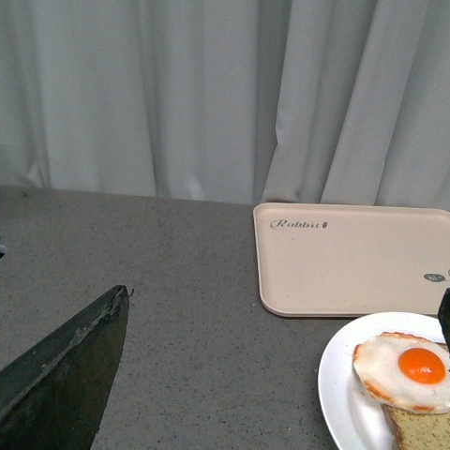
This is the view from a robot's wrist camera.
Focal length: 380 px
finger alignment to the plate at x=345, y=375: Right by 9.0 centimeters; down by 24.8 centimeters
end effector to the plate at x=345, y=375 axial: 17.4 centimeters
